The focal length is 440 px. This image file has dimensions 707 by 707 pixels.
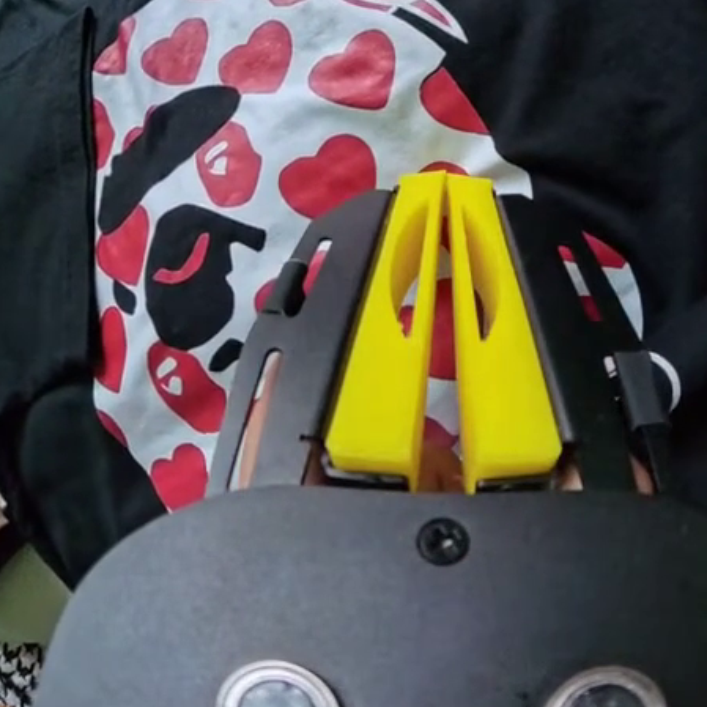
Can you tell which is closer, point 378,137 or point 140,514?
point 378,137

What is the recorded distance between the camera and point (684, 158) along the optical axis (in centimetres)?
15.0

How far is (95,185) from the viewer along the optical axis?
260mm

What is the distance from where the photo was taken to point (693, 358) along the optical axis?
16.2 centimetres

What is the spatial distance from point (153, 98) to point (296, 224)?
0.451ft

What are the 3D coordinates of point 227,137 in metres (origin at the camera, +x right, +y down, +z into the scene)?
(-0.074, -0.111, 0.221)

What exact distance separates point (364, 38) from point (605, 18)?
129mm

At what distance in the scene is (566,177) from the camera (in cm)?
16.8

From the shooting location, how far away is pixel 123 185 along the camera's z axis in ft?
0.816

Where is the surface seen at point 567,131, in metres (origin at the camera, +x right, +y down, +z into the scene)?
(0.095, -0.096, 0.164)

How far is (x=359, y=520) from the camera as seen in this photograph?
0.060m

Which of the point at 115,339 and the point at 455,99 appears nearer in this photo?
the point at 455,99

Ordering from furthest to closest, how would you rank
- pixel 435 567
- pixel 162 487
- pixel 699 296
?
pixel 162 487, pixel 699 296, pixel 435 567

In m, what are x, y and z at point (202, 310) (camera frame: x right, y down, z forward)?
(-0.080, -0.019, 0.234)

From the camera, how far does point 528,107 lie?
167 millimetres

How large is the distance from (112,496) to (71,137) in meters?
0.239

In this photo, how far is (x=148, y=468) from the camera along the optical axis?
272mm

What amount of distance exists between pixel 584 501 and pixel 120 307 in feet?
0.864

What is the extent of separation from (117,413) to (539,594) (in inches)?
10.65

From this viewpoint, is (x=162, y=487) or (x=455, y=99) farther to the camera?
(x=162, y=487)

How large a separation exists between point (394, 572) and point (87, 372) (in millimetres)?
275

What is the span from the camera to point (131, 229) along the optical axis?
0.247 meters

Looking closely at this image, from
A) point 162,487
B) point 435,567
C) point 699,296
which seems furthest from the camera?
point 162,487
